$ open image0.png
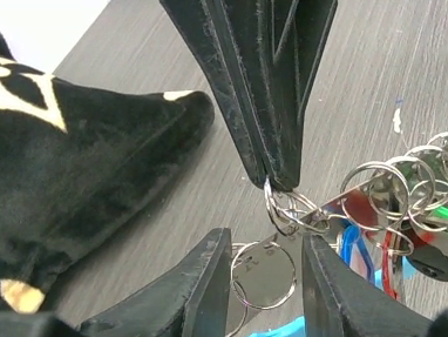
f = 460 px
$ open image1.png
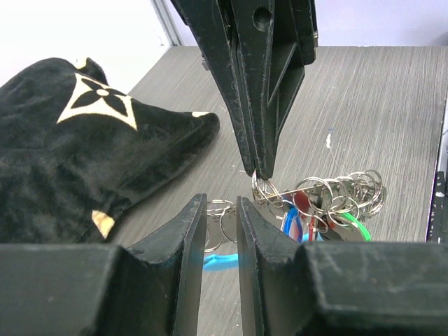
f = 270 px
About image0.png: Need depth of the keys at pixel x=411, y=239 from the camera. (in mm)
154 millimetres.
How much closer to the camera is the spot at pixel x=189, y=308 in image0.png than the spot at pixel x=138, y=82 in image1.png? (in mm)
686 millimetres.
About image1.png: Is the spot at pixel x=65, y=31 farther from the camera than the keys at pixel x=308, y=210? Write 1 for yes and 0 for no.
1
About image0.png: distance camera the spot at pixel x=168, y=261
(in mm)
450 millimetres.
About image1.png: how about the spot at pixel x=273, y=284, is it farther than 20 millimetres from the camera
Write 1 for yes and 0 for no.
1
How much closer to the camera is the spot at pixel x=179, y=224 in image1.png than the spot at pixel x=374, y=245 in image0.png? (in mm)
57 millimetres.
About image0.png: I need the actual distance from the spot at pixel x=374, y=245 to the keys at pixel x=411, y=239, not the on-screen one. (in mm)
13 millimetres.
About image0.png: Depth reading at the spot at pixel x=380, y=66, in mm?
504 millimetres.
